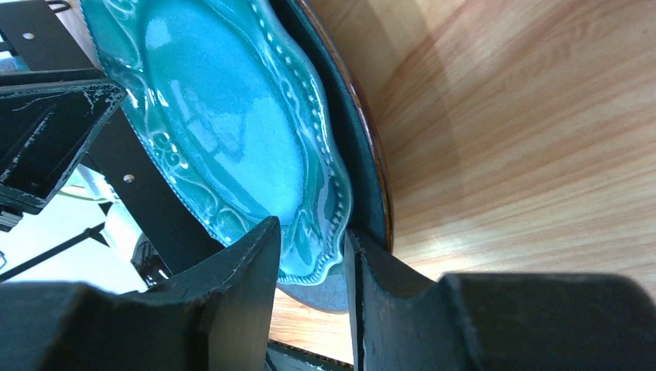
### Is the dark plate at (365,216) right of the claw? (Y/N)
Y.

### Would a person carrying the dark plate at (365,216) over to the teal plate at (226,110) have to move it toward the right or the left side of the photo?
Left.

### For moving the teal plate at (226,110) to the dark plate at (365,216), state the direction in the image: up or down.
Down.

